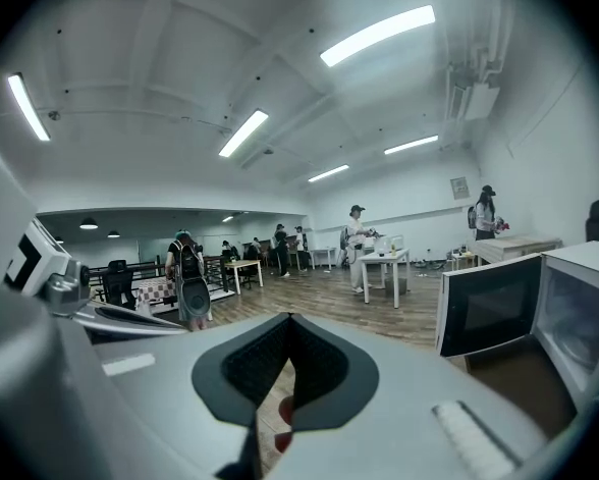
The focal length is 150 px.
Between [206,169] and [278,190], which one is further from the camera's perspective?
[278,190]

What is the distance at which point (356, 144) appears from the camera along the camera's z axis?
3.427 m

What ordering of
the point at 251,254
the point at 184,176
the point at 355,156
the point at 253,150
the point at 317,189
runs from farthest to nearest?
1. the point at 317,189
2. the point at 251,254
3. the point at 355,156
4. the point at 253,150
5. the point at 184,176

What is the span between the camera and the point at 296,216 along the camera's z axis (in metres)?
6.170

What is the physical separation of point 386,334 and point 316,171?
4492 mm

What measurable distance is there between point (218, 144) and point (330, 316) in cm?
390.2

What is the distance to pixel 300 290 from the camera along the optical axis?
11.233ft

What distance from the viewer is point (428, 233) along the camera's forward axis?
3671 millimetres

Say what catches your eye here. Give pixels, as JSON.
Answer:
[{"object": "open door", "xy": [490, 305]}]

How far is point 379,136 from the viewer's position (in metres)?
3.099

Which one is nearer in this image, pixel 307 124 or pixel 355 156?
pixel 307 124

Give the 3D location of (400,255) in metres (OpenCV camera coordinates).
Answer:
(1.469, 0.222, 2.035)

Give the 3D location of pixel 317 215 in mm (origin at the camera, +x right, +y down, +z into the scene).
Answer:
(683, -934, 5845)

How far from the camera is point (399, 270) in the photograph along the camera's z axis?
3574 mm

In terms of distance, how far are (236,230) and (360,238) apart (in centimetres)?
475.8

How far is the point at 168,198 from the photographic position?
2.533 meters

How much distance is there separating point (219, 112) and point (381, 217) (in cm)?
482.9

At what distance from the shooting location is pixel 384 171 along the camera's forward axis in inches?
164.30
